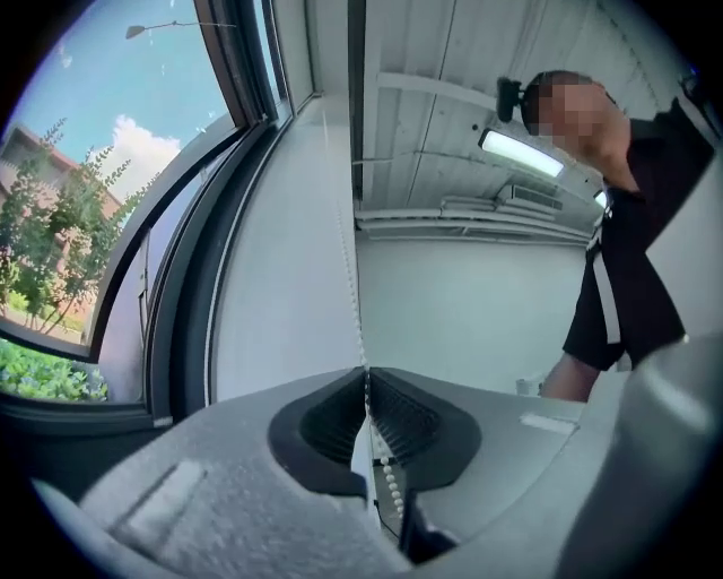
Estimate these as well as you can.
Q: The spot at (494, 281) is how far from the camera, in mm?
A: 1867 mm, roughly.
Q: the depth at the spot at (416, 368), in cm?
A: Estimated at 156.2 cm.
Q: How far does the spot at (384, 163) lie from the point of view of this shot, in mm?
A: Maybe 1443 mm.
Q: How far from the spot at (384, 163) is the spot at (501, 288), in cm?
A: 202.0 cm
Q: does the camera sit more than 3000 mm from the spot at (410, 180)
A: No.
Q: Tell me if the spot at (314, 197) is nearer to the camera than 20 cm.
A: No.
